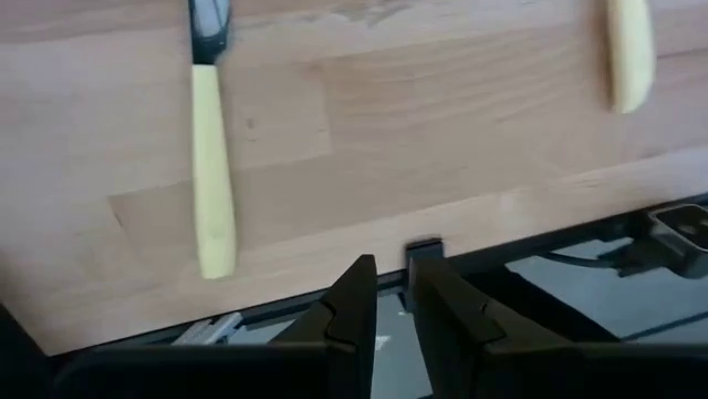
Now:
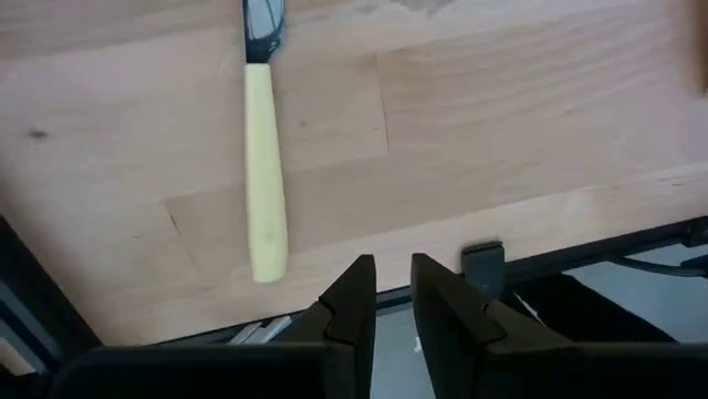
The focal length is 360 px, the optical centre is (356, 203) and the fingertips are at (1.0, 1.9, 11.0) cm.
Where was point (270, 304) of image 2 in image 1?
[218, 301]
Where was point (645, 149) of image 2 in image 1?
[565, 155]
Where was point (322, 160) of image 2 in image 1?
[269, 159]
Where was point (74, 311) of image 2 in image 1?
[9, 313]
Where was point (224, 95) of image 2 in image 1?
[169, 95]
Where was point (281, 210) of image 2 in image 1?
[228, 208]
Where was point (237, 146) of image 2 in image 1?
[183, 145]
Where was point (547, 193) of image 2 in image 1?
[481, 194]
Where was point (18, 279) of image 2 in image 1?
out of view
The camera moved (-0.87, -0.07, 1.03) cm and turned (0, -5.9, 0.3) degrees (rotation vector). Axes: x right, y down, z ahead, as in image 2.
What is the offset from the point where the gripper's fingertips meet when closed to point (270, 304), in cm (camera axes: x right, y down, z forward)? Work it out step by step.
Same point in image 1: (218, 301)
Lens distortion: small
Without the rotation = (218, 301) rotated by (0, 5.9, -0.3) degrees = (260, 298)
Parallax in x = 260 - 270 = -10 px
Pixels from centre = 260 - 356 = -96 px
Depth = (focal length * move right - pixels from centre * move ahead) / parallax = (360 * (-0.87) - (-96) * 1.03) / (-10) = (-313.2 - (-98.88)) / (-10) = -214.32 / (-10) = 21.4 cm
Right of the camera = (x - centre x) * depth / focal length = (270 - 356) * 21.4 / 360 = -5.1 cm
Down from the camera = (y - centre y) * depth / focal length = (304 - 203) * 21.4 / 360 = 6.0 cm
From the fingertips = (right, down, depth) - fingertips = (-5.1, 6.0, 21.4) - (1.0, 1.9, 11.0) = (-6.1, 4.1, 10.4) cm
Between the fingers? no
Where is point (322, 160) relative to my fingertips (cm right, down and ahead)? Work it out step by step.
Same point in image 1: (269, 159)
Lens distortion: small
Without the rotation = (269, 159) rotated by (0, 5.9, -0.3) degrees = (307, 160)
Parallax in x = 307 - 322 = -15 px
Pixels from centre = 307 - 356 = -49 px
Depth = (focal length * move right - pixels from centre * move ahead) / parallax = (360 * (-0.87) - (-49) * 1.03) / (-15) = (-313.2 - (-50.47)) / (-15) = -262.73 / (-15) = 17.5 cm
Right of the camera = (x - centre x) * depth / focal length = (322 - 356) * 17.5 / 360 = -1.7 cm
Down from the camera = (y - centre y) * depth / focal length = (160 - 203) * 17.5 / 360 = -2.1 cm
From the fingertips = (right, down, depth) - fingertips = (-1.7, -2.1, 17.5) - (1.0, 1.9, 11.0) = (-2.7, -4.0, 6.5) cm
Between the fingers? no
